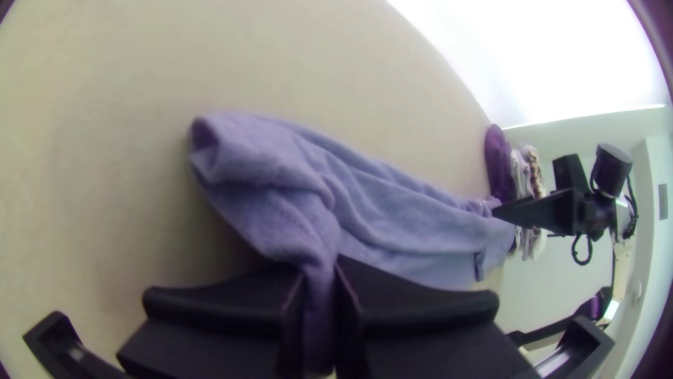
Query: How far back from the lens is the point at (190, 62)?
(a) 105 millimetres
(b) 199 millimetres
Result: a
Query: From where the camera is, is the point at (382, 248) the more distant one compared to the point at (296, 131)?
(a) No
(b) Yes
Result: b
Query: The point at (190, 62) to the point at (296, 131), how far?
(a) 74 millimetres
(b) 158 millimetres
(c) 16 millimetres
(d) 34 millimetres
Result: a
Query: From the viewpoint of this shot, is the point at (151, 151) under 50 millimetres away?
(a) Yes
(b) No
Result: b
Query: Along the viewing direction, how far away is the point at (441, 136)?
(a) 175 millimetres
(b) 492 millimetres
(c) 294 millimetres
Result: c
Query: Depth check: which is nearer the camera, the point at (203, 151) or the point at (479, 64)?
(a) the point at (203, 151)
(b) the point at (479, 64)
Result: a
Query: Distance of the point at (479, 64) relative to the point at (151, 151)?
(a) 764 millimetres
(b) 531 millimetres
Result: a
